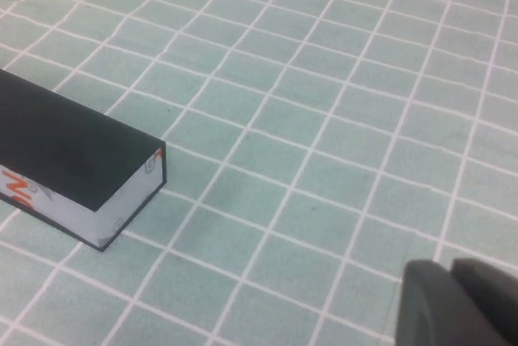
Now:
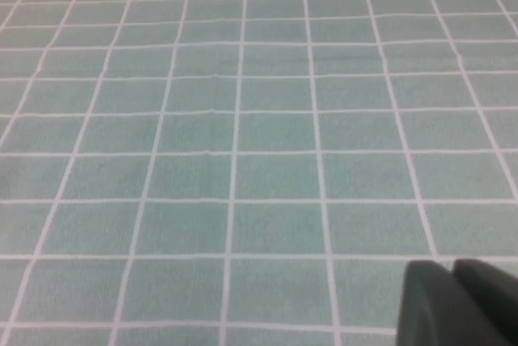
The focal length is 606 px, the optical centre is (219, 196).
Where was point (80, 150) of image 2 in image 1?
[297, 186]
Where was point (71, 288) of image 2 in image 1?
[267, 323]
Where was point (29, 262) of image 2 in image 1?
[236, 283]
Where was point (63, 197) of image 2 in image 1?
[275, 228]
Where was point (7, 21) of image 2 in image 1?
[256, 22]
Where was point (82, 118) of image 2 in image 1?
[305, 152]
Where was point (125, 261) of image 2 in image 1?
[319, 314]
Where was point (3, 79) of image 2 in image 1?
[243, 86]
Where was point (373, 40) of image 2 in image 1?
out of view
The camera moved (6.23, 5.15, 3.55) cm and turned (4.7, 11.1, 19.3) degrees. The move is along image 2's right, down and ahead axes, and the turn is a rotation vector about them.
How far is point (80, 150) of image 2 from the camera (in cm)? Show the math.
Match in image 1: (297, 186)
Lens distortion: small
Without the rotation = (297, 186) rotated by (-4.7, -11.1, -19.3) degrees = (182, 229)
Parallax in x = 182 - 80 = 102 px
Pixels from centre = 182 - 219 = -37 px
Depth = (focal length * move right - pixels from centre * move ahead) / parallax = (606 * 6.23 - (-37) * 3.55) / 102 = (3775.38 - (-131.35)) / 102 = 3906.73 / 102 = 38.3 cm
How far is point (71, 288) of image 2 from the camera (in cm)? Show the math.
Match in image 1: (267, 323)
Lens distortion: small
Without the rotation = (267, 323) rotated by (-4.7, -11.1, -19.3) degrees = (200, 371)
Parallax in x = 200 - 71 = 129 px
Pixels from centre = 200 - 219 = -19 px
Depth = (focal length * move right - pixels from centre * move ahead) / parallax = (606 * 6.23 - (-19) * 3.55) / 129 = (3775.38 - (-67.45)) / 129 = 3842.83 / 129 = 29.8 cm
